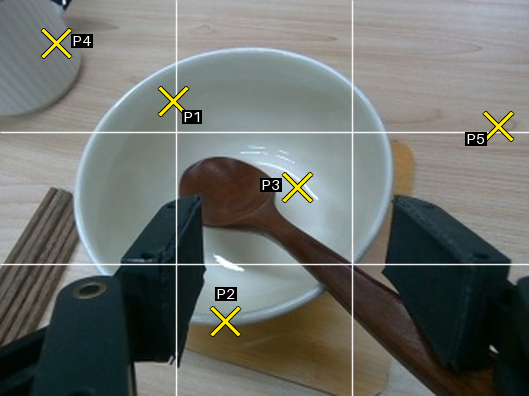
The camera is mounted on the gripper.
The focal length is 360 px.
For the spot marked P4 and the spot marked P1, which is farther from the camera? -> spot marked P4
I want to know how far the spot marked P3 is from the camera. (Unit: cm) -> 19.2
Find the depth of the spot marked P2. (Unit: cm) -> 10.0
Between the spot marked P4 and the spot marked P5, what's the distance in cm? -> 28.6
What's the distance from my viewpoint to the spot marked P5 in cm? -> 21.2
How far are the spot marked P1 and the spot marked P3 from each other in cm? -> 7.6
